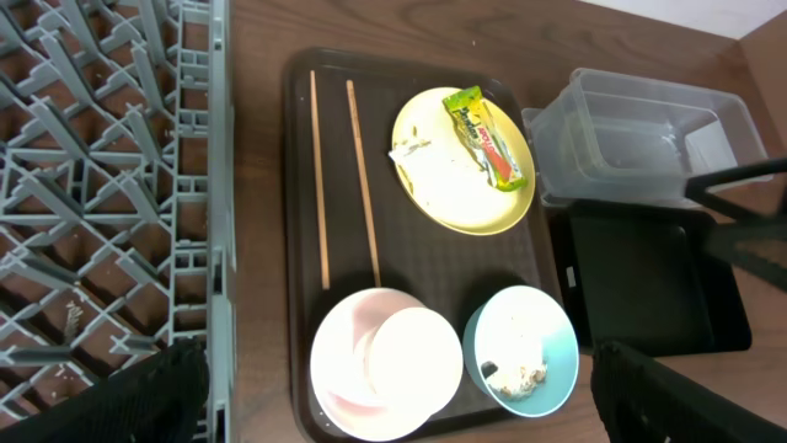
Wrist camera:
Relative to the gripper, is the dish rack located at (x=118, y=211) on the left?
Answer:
Yes.
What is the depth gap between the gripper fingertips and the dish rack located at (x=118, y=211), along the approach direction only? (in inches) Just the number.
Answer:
9
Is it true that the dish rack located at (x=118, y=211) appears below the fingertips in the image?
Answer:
No.
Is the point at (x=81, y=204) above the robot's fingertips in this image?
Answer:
Yes.
